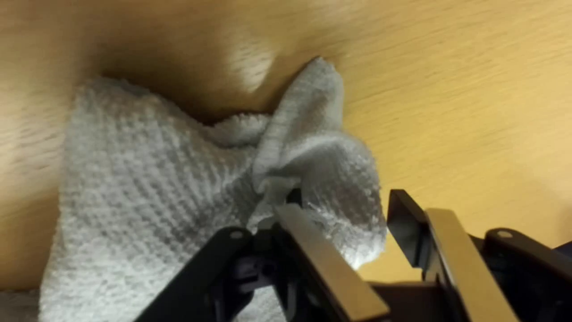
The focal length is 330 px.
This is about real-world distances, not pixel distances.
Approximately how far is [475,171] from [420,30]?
0.555 ft

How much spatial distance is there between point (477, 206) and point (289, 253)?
0.300 m

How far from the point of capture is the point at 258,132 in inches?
6.11

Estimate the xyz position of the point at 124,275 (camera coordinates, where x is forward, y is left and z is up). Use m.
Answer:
(0.134, 0.066, -0.046)

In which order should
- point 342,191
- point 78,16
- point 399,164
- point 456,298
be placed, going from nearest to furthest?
point 456,298 → point 78,16 → point 342,191 → point 399,164

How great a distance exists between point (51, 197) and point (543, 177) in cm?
41.3

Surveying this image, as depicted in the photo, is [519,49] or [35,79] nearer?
[35,79]

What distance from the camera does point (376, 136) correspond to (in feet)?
0.675

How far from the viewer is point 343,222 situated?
142mm

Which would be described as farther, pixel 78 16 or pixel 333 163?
pixel 333 163

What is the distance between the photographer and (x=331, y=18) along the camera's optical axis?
0.141 meters

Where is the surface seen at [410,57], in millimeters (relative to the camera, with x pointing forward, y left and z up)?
(169, -64, 55)

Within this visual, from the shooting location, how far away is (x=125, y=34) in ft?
0.395

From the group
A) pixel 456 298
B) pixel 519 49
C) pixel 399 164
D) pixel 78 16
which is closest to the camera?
pixel 456 298

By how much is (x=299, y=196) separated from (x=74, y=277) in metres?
0.099

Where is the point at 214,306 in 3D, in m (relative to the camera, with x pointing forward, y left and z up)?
(0.086, 0.019, -0.038)

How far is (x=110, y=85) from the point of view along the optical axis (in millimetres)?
124

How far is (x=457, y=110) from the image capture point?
0.698 ft

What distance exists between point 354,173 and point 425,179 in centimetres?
13.9

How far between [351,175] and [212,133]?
65 mm

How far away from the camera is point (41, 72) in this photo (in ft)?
0.395

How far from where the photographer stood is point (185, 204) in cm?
13.5

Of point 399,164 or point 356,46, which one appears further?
point 399,164
